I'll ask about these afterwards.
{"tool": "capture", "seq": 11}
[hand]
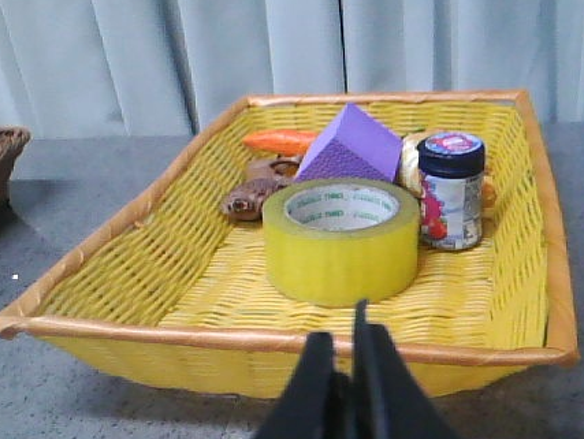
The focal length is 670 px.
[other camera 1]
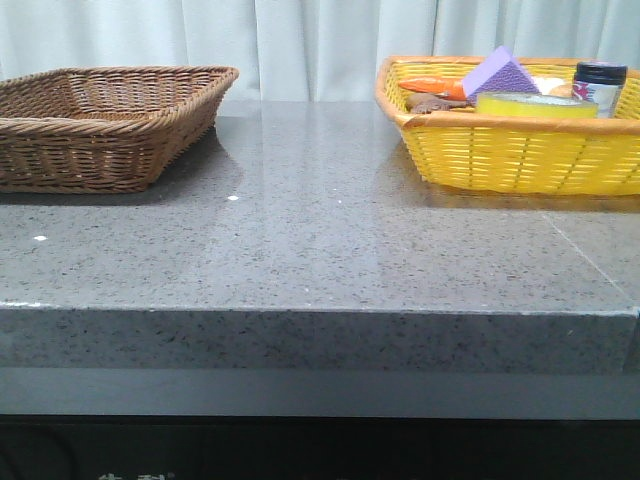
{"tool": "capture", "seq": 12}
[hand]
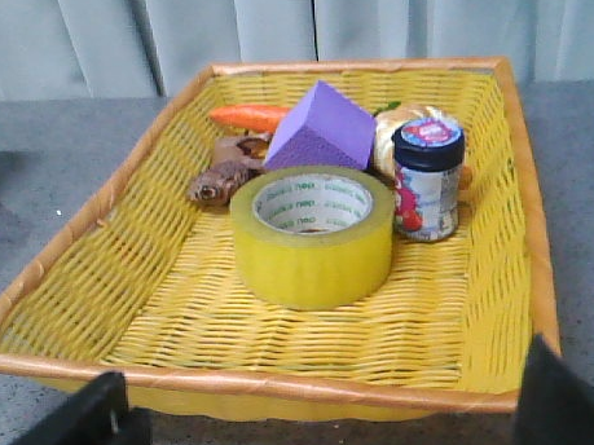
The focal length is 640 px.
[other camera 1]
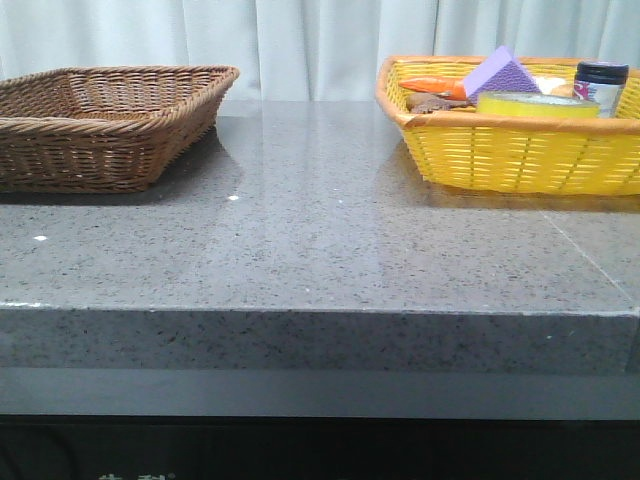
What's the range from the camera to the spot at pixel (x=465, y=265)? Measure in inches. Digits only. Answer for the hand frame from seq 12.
17.2
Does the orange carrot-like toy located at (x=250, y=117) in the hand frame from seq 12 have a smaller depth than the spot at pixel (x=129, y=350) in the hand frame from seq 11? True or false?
false
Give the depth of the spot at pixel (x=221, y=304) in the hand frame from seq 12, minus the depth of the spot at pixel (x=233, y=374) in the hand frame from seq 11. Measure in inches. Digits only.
2.7
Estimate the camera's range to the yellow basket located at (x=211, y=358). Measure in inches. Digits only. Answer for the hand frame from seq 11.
13.7
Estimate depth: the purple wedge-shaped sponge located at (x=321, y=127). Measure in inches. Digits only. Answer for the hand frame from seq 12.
18.7
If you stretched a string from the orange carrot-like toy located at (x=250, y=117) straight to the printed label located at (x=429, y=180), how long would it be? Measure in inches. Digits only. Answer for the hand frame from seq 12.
7.9
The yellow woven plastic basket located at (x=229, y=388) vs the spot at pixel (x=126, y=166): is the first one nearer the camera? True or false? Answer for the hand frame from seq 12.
true
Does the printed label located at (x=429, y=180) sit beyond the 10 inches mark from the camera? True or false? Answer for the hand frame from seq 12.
true
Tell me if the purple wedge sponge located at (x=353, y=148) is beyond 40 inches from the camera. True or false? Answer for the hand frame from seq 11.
false
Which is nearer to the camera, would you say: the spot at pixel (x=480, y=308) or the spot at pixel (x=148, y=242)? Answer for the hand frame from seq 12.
spot at pixel (x=480, y=308)
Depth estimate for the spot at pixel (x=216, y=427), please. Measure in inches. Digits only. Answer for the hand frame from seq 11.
14.7
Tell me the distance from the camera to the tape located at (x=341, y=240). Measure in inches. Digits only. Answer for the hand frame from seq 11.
16.9
